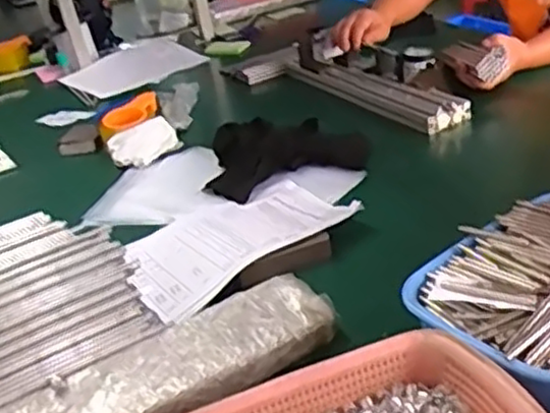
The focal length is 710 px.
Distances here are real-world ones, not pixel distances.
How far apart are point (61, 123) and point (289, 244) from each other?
775mm

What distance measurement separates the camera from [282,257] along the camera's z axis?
33.33 inches

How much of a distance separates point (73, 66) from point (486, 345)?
1299mm

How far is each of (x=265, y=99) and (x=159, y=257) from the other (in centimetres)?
62.1

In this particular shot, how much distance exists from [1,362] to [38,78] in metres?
1.204

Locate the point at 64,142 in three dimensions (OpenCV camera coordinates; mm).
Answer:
(-364, -111, 1283)

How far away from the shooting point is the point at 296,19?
1.938m

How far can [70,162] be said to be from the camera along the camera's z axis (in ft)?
4.185

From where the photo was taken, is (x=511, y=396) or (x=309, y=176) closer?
(x=511, y=396)

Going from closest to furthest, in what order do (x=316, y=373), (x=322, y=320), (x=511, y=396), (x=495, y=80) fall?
1. (x=511, y=396)
2. (x=316, y=373)
3. (x=322, y=320)
4. (x=495, y=80)

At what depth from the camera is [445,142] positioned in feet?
3.781

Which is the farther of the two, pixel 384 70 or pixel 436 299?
pixel 384 70

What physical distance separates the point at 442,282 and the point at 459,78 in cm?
64.8

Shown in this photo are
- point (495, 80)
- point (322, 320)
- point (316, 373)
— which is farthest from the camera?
point (495, 80)

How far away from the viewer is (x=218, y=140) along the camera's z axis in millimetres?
1181

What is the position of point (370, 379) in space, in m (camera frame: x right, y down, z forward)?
(0.082, 0.149, 0.605)

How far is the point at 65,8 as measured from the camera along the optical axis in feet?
5.272

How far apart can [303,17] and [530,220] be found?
52.17 inches

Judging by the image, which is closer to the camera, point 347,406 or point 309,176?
point 347,406

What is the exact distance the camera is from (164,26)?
186.4cm

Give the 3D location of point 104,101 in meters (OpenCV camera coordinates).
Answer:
(-0.348, -0.217, 1.505)

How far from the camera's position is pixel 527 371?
55.7cm

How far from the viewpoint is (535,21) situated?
150.5cm
